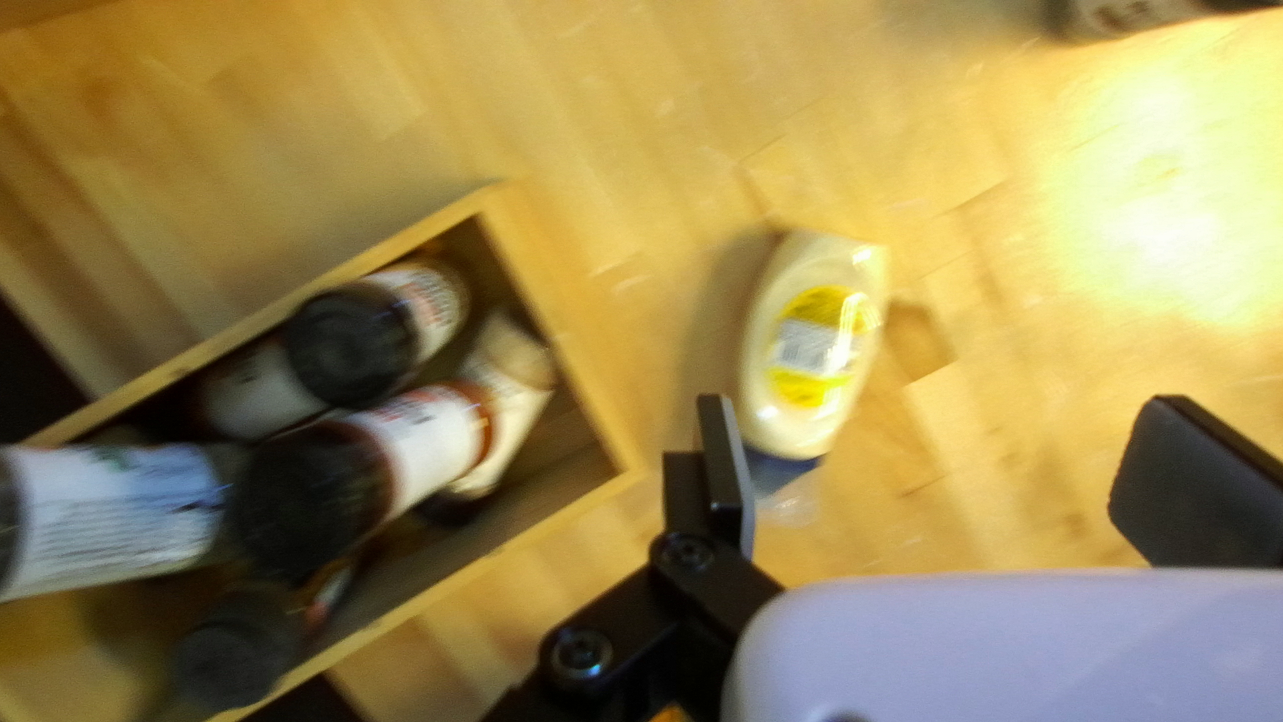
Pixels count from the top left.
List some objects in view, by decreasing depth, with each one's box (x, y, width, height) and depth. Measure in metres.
1. wooden box: [0, 184, 640, 538], 0.328 m
2. white plastic bottle: [736, 229, 151, 288], 0.325 m
3. white plastic bottle: [420, 309, 137, 214], 0.322 m
4. small spice bottle: [170, 560, 183, 152], 0.288 m
5. small spice bottle: [283, 259, 185, 150], 0.249 m
6. white plastic bottle: [0, 443, 245, 159], 0.242 m
7. small spice bottle: [231, 380, 262, 204], 0.228 m

